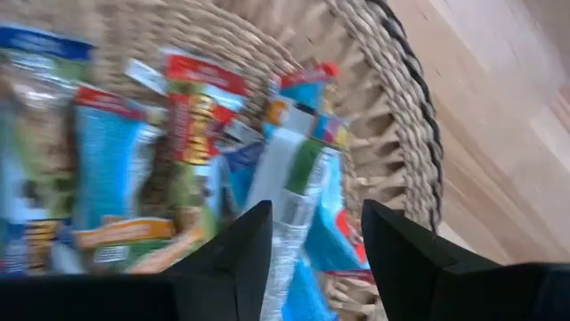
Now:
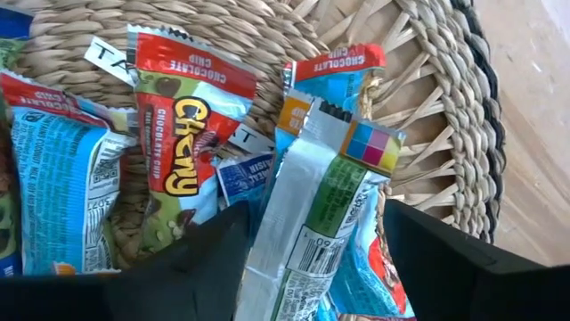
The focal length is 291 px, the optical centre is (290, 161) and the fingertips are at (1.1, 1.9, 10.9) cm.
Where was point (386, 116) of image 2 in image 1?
[348, 116]
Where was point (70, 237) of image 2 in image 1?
[115, 198]
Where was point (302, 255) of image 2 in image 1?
[282, 210]
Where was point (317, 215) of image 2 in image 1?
[293, 179]
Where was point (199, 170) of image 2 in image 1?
[209, 147]
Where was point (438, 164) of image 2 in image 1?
[389, 153]
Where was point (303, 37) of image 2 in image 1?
[283, 59]
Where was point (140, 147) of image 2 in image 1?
[168, 136]
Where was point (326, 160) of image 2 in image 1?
[298, 141]
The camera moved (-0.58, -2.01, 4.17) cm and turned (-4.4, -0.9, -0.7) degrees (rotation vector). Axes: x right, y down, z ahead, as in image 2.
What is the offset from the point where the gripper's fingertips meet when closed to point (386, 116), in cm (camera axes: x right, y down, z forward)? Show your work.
Same point in image 1: (348, 116)
Lens distortion: small
With the camera's turn undone = (348, 116) rotated by (4.4, 0.9, 0.7) degrees = (354, 93)
Disparity in x = 354 - 386 = -32 px
Pixels from centre = 354 - 290 = 64 px
Depth = (focal length * move right - pixels from centre * move ahead) / disparity = (291 * (-0.58) - 64 * 4.17) / (-32) = (-168.78 - 266.88) / (-32) = -435.66 / (-32) = 13.6 cm
Right of the camera = (x - centre x) * depth / focal length = (386 - 290) * 13.6 / 291 = 4.5 cm
Down from the camera = (y - centre y) * depth / focal length = (116 - 161) * 13.6 / 291 = -2.1 cm
From the fingertips = (right, down, depth) - fingertips = (4.5, -2.1, 13.6) - (1.1, 1.9, 10.9) = (3.4, -4.0, 2.7) cm
Would the fingertips close on that exact spot? no
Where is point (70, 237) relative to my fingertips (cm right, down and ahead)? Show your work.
Same point in image 1: (115, 198)
Lens distortion: small
With the camera's turn undone = (115, 198) rotated by (4.4, 0.9, 0.7) degrees = (122, 173)
Disparity in y = 173 - 237 = -64 px
Pixels from centre = 173 - 161 = 12 px
Depth = (focal length * move down - pixels from centre * move ahead) / disparity = (291 * (-2.01) - 12 * 4.17) / (-64) = (-584.91 - 50.04) / (-64) = -634.95 / (-64) = 9.9 cm
Right of the camera = (x - centre x) * depth / focal length = (70 - 290) * 9.9 / 291 = -7.5 cm
Down from the camera = (y - centre y) * depth / focal length = (237 - 161) * 9.9 / 291 = 2.6 cm
From the fingertips = (right, down, depth) - fingertips = (-7.5, 2.6, 9.9) - (1.1, 1.9, 10.9) = (-8.6, 0.7, -1.0) cm
Would the fingertips close on that exact spot? no
